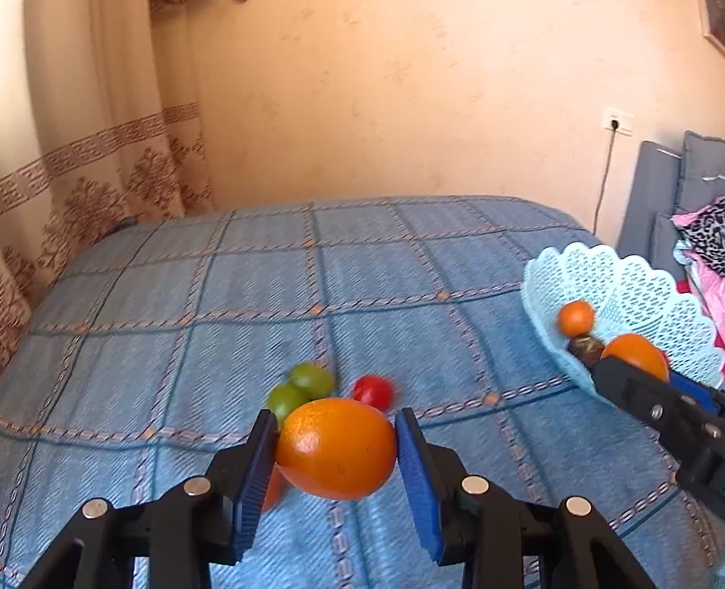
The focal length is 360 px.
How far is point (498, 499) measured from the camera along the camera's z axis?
0.070 meters

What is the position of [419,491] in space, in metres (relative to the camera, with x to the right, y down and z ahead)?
(0.016, 0.051, 0.083)

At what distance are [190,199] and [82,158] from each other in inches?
22.84

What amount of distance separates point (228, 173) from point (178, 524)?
1.175 meters

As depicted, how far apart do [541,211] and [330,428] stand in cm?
58.1

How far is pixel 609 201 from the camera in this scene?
49.02 inches

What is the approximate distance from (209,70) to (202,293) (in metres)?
0.917

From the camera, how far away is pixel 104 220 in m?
0.525

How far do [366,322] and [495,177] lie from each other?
1.074 metres

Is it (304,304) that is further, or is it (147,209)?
(147,209)

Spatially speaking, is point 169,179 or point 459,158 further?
point 459,158

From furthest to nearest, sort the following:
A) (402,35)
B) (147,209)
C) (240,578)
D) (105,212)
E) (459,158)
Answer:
(459,158), (402,35), (147,209), (105,212), (240,578)

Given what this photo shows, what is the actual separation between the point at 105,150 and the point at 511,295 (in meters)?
0.665

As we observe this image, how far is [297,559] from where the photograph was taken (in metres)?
0.153

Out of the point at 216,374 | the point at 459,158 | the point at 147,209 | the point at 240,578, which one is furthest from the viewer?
the point at 459,158

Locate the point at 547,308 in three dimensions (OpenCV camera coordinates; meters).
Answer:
(0.180, 0.010, 0.312)

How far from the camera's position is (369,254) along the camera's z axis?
16.29 inches

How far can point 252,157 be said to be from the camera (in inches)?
41.28

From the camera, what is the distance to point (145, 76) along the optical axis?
53.3 cm

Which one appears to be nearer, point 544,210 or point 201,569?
point 201,569

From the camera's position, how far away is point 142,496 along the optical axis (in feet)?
0.542

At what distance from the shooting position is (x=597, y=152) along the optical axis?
1120mm

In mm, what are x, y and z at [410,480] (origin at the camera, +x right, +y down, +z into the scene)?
(15, 54, 93)
